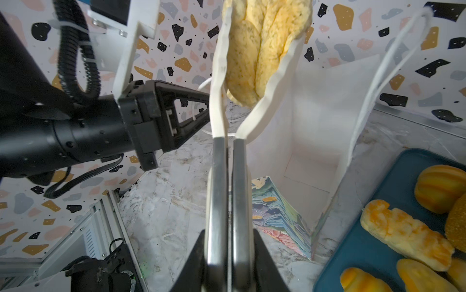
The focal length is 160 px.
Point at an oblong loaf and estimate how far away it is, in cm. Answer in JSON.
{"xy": [403, 232], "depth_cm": 26.8}
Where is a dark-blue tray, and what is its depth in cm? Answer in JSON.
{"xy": [373, 252], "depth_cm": 29.9}
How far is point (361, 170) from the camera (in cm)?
37.7
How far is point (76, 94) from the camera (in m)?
0.133
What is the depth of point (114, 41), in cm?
13.6
